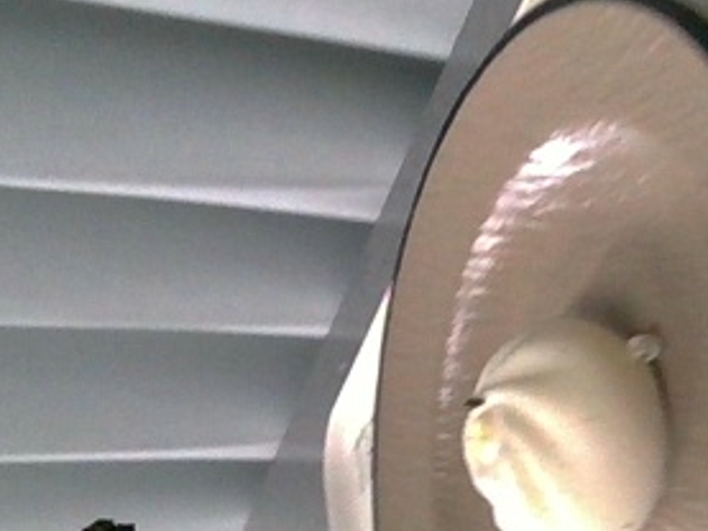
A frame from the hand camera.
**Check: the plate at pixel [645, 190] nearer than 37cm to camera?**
Yes.

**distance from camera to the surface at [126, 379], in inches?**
26.8in or so.

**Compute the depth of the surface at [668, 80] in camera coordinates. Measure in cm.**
20.0cm, roughly.

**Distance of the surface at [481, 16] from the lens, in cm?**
The depth is 42.2cm.

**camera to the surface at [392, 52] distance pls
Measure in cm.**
Maybe 49.3cm.

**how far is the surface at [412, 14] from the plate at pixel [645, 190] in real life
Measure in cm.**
It comes to 23.2cm.

